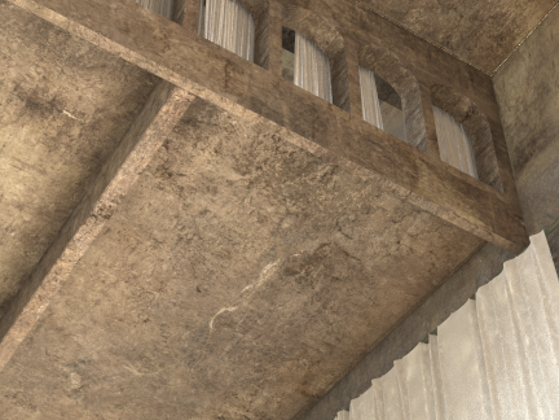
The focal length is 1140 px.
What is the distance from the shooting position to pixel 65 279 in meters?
10.9

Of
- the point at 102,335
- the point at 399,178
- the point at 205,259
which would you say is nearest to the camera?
the point at 399,178

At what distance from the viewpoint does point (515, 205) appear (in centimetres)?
1106

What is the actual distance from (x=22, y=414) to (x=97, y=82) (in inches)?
193

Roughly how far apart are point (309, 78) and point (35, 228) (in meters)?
3.08

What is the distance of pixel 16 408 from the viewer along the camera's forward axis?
42.9 ft

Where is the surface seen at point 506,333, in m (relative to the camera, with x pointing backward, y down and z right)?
(-10.13, 1.08, 1.96)

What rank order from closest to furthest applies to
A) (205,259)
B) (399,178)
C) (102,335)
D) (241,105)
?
(241,105) < (399,178) < (205,259) < (102,335)

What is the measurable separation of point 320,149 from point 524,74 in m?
3.24

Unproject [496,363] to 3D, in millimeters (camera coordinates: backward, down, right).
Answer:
(-10078, 1339, 1866)

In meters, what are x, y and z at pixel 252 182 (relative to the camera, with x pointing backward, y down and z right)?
(-10.81, -0.26, -0.26)

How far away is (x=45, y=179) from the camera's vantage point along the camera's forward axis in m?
10.8

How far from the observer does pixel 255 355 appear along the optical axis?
12.4 metres

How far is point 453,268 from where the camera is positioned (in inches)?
455

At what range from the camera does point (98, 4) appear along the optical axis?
30.6ft

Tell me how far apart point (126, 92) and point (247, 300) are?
2827 millimetres

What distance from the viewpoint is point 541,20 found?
12.3 metres

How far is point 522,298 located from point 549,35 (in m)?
3.20

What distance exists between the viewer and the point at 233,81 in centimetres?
972

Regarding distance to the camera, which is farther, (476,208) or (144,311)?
(144,311)

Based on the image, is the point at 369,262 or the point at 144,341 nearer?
the point at 369,262

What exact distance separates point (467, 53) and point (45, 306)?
17.1ft

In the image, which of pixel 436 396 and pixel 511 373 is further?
pixel 436 396
